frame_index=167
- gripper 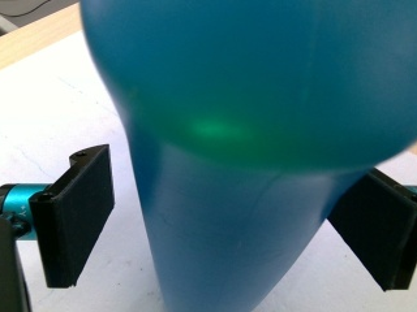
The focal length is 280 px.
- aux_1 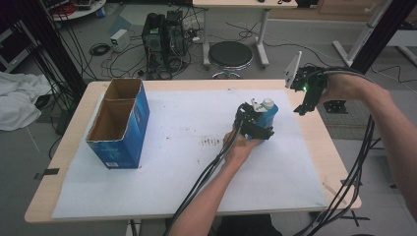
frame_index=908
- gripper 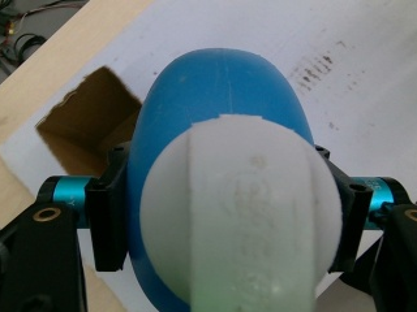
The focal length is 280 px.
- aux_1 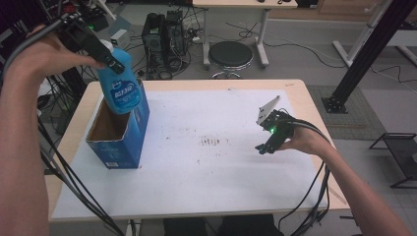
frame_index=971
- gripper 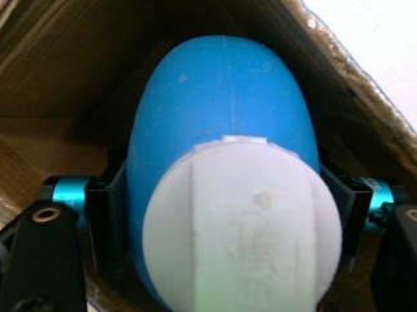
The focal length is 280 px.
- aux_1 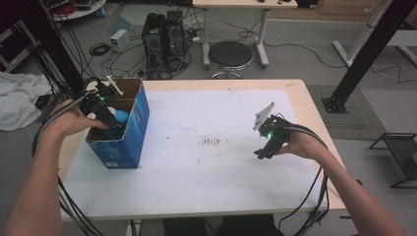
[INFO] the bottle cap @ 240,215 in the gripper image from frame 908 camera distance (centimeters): 5.4
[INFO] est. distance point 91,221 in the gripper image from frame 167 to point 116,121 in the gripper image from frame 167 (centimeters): 16.3
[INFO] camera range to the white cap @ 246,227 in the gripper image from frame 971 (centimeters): 5.5
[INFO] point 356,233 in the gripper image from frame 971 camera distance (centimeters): 8.4
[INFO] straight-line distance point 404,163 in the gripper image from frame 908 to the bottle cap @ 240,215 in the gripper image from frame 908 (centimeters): 47.6
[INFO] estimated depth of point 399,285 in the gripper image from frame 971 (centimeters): 6.9
